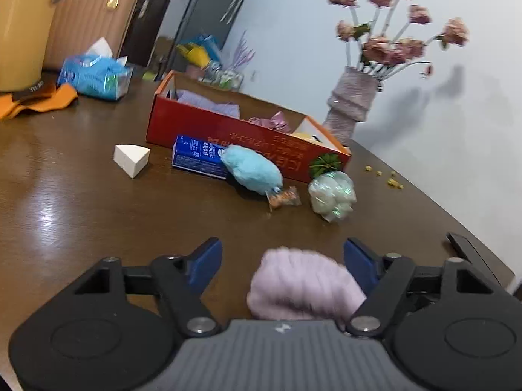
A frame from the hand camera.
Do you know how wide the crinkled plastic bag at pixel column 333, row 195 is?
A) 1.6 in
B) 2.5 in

B

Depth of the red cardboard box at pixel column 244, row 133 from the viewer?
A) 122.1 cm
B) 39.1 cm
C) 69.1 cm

B

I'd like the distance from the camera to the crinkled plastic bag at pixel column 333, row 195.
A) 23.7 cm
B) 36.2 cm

B

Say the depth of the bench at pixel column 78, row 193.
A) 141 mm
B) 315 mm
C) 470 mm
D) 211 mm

D

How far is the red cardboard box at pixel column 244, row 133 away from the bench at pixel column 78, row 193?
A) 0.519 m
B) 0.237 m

B

